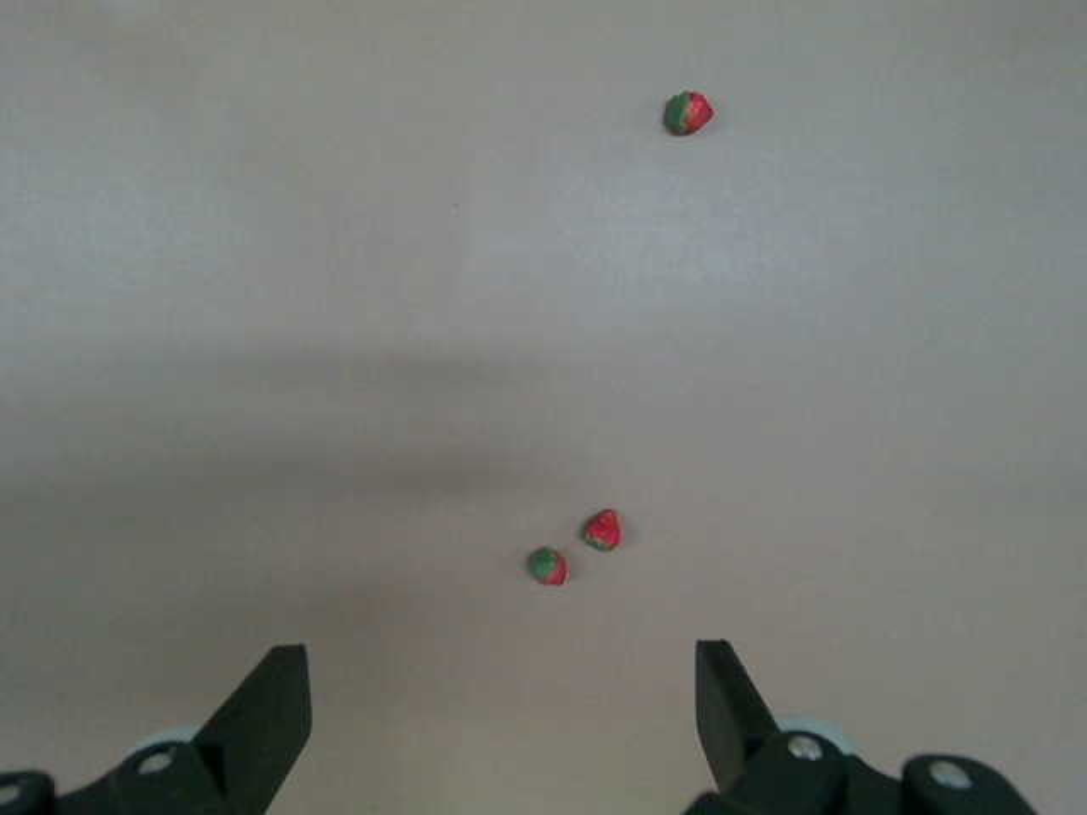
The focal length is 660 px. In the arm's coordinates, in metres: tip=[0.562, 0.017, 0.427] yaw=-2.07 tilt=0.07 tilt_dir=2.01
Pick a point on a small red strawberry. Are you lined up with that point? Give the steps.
Small red strawberry: at (602, 527)
Where the gripper would land: (550, 394)
Gap right in the image: about 0.046 m
Gap up in the image: about -0.122 m
Image right, in the arm's axes = (cos(yaw), sin(yaw)) = (cos(-2.07), sin(-2.07)) = (-0.479, -0.878)
Image up, in the arm's axes = (-sin(yaw), cos(yaw)) = (0.878, -0.479)
Move = gap right * image right + gap up * image up = 0.046 * (-0.479, -0.878) + (-0.122) * (0.878, -0.479) = (-0.129, 0.018) m
Target = tip + move = (0.562, 0.017) + (-0.129, 0.018) = (0.433, 0.035) m
Length of the move = sqrt((-0.129)^2 + 0.018^2) = 0.130 m
Lined up (within 0.02 m)? 0.130 >= 0.02, so no
